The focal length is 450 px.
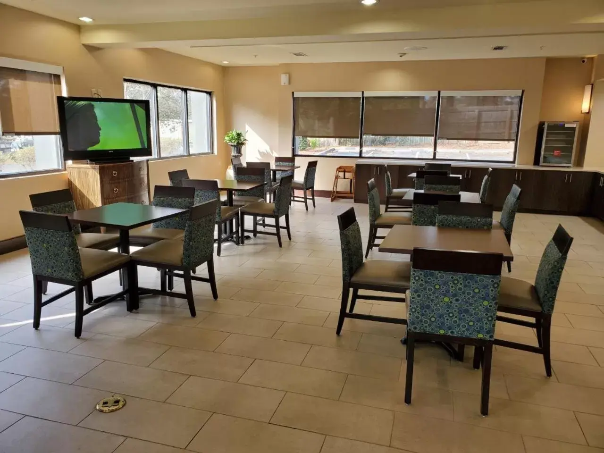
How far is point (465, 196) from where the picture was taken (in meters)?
5.22

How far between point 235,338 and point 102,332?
0.96 m

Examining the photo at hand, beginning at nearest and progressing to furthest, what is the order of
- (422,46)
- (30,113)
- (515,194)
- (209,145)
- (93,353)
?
(93,353) → (515,194) → (30,113) → (422,46) → (209,145)

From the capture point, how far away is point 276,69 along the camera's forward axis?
369 inches

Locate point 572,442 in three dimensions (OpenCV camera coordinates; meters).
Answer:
(1.29, 1.03, 2.13)

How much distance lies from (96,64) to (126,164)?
1.49 m

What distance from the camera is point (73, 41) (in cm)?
572

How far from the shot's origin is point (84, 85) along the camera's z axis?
595 cm

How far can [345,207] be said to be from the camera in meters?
8.28

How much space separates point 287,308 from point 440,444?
1764 millimetres

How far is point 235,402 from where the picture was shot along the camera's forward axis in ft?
7.89

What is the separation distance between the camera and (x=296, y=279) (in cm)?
435

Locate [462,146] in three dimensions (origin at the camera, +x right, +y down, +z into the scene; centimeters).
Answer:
(311, -156, 867)

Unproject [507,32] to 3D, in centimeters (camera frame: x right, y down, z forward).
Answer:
(221, -209, 482)

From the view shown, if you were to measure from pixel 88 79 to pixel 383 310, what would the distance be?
16.5 ft

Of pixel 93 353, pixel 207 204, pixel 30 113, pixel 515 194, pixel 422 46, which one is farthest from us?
pixel 422 46

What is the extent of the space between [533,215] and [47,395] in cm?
763

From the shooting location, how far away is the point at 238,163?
8.33 meters

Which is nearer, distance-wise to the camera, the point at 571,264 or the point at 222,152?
the point at 571,264

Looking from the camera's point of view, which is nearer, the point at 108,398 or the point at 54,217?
the point at 108,398

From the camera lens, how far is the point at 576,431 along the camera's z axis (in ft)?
7.24

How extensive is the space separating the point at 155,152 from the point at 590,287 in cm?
662

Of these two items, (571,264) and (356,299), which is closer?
(356,299)
